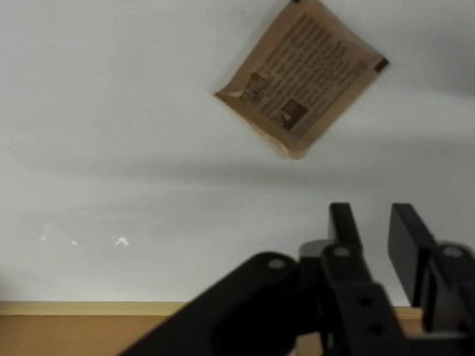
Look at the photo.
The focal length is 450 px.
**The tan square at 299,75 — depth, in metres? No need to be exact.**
0.19 metres

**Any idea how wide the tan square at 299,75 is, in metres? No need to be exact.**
0.06 metres

